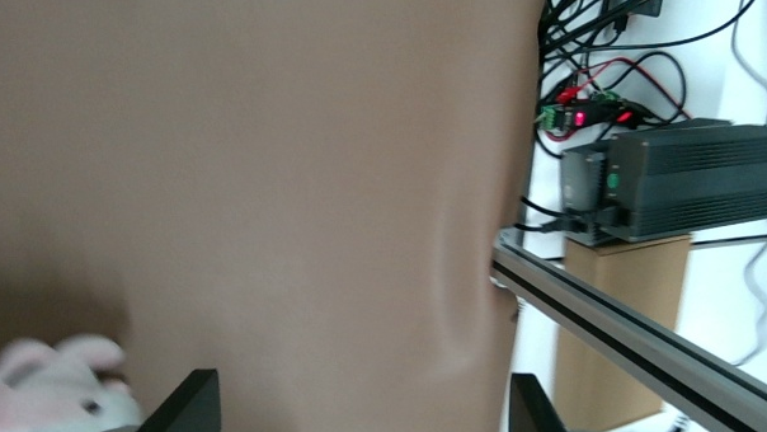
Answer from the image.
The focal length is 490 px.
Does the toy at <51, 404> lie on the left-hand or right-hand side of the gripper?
Left, judging by the image.
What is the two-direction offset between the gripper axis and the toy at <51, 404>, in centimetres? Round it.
Go 25 cm left and 10 cm down.
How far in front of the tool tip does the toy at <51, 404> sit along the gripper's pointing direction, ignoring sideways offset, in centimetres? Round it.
It's 20 cm.
